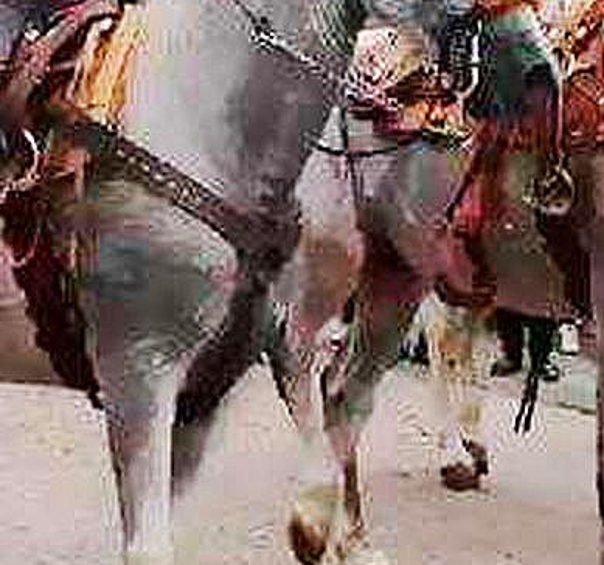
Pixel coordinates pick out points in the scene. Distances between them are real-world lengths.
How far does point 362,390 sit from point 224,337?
2.44m

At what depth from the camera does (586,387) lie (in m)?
10.5

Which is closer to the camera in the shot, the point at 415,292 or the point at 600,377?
the point at 600,377

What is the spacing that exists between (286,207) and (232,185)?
0.15m

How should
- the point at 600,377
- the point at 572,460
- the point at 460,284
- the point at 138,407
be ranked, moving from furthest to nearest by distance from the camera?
the point at 572,460 → the point at 460,284 → the point at 600,377 → the point at 138,407

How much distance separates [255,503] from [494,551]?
1122 mm

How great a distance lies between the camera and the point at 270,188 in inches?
164

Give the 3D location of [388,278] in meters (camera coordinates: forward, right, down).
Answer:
(6.78, 0.32, -0.02)

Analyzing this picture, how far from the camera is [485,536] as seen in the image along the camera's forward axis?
7145mm

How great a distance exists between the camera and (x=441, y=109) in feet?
20.9

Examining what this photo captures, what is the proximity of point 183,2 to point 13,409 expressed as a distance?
5835 mm

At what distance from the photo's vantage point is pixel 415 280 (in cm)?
672

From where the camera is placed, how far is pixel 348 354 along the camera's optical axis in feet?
22.2

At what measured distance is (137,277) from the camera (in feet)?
13.5

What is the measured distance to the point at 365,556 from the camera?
6209mm

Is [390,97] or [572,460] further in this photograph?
[572,460]

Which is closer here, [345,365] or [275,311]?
[275,311]

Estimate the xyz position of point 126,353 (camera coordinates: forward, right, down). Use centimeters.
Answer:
(415, -39, 16)

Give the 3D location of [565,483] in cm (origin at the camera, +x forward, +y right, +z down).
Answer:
(824, 115, 87)

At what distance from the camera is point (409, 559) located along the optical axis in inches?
266

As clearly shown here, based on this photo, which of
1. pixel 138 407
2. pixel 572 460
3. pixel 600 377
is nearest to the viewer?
pixel 138 407

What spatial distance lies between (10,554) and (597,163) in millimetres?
2577

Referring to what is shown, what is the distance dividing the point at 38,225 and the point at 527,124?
1623 millimetres
